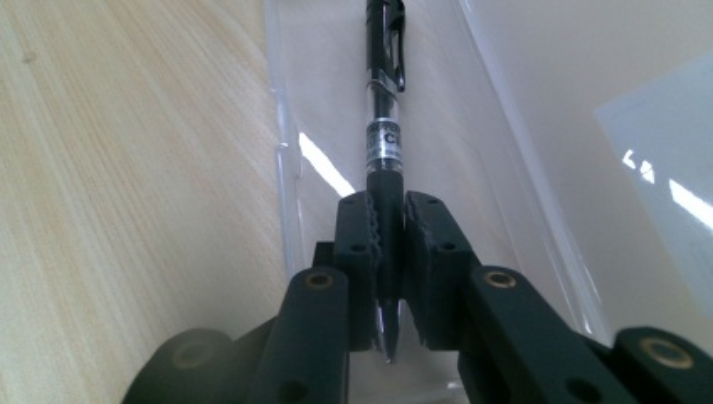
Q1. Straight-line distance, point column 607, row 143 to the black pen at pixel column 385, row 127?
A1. 3.4 inches

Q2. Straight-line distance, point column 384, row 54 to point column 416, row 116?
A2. 1.0 inches

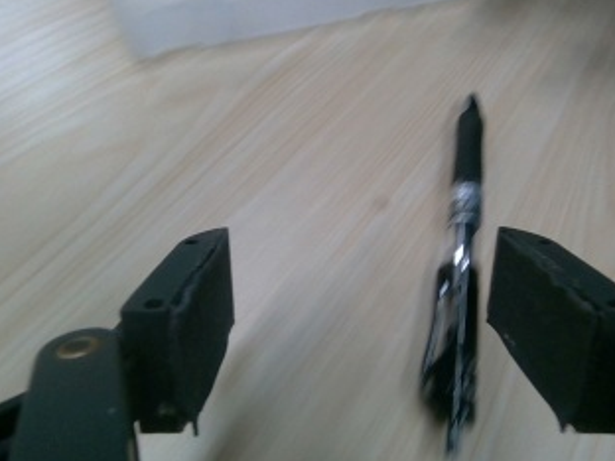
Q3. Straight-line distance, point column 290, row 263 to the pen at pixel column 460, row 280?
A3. 2.2 inches

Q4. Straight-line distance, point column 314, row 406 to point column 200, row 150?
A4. 4.0 inches

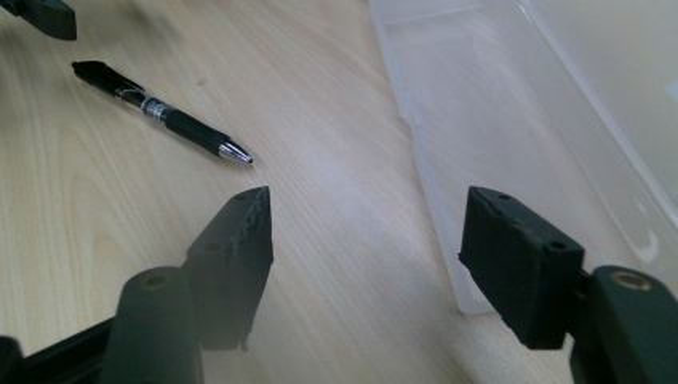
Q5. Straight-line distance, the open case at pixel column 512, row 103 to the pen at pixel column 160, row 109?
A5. 7.0 inches

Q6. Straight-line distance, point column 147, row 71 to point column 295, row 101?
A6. 4.0 inches

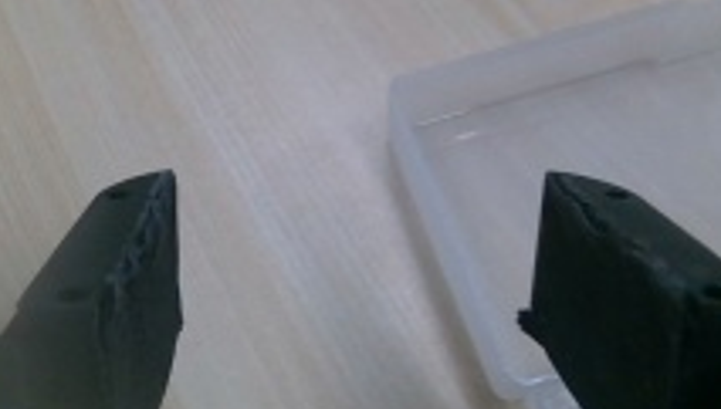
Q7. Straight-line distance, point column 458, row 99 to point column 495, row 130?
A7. 0.5 inches

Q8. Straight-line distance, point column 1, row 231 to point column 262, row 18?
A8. 3.4 inches

